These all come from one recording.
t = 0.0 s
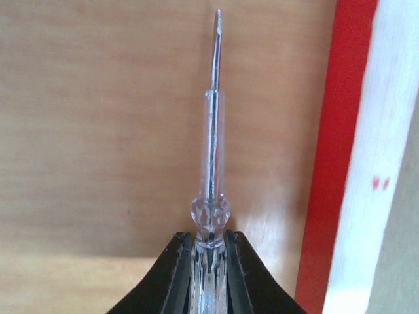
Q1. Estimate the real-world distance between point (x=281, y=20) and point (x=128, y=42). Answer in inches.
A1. The distance is about 1.9 in.

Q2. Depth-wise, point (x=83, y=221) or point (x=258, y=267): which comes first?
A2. Point (x=258, y=267) is closer to the camera.

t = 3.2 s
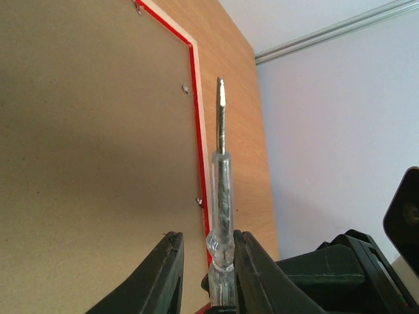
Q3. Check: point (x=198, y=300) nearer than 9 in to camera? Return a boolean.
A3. False

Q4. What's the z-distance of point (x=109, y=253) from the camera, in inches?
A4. 9.3 in from the camera.

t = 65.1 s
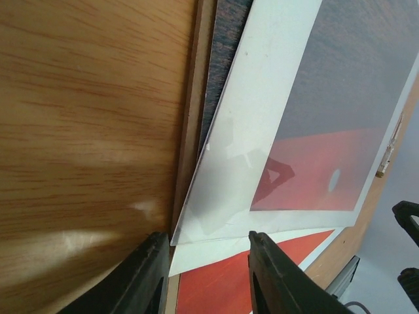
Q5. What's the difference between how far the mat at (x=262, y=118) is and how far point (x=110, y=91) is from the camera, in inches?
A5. Approximately 2.1 in.

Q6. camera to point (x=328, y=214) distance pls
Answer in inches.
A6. Point (x=328, y=214) sits about 10.9 in away.

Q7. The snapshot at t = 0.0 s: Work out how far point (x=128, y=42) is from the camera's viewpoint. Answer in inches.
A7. Depth: 3.1 in.

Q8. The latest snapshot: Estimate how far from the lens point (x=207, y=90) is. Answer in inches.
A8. Roughly 3.7 in.

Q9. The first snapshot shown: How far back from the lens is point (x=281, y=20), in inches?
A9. Depth: 3.1 in.

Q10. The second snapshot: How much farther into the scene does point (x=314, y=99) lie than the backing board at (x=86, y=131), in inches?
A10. by 20.2 in

